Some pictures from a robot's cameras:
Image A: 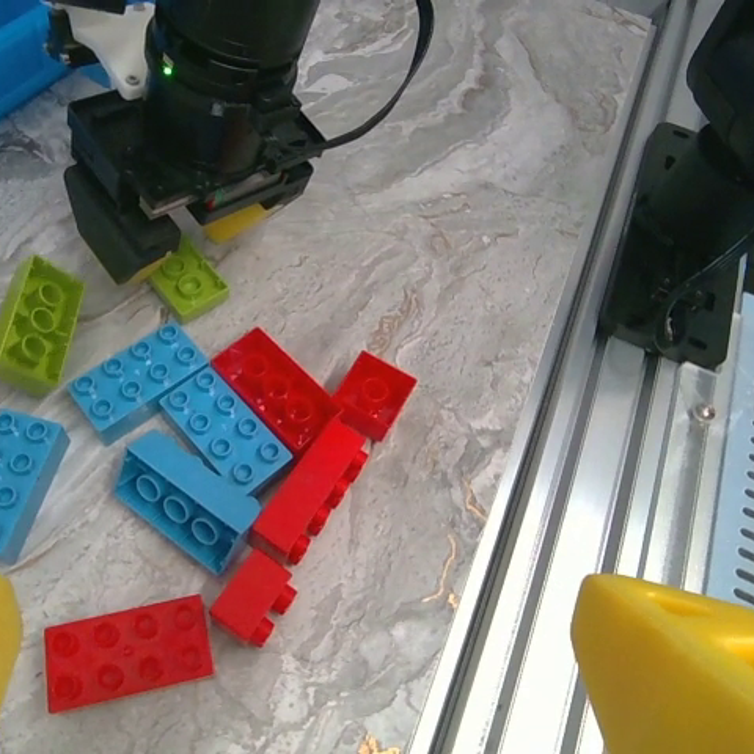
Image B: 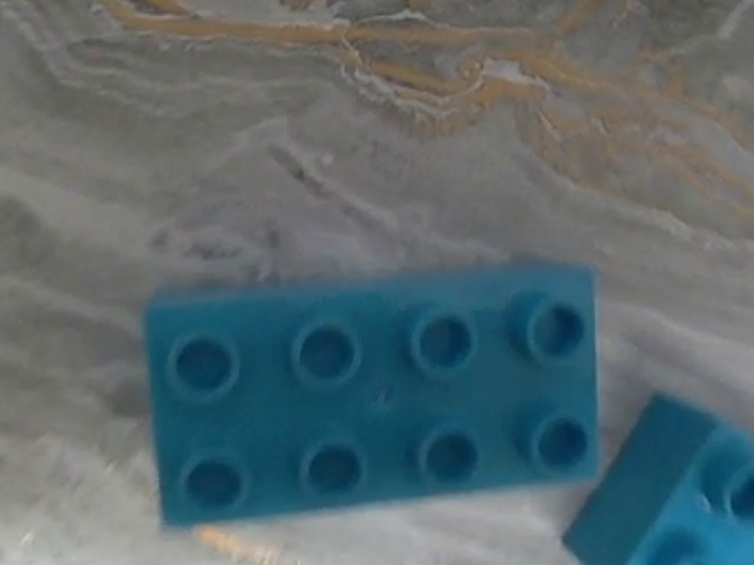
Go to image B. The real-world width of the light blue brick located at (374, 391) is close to 3.2cm.
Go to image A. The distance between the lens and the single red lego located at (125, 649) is 24.3cm.
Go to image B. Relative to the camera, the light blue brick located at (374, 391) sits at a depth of 12.2cm.
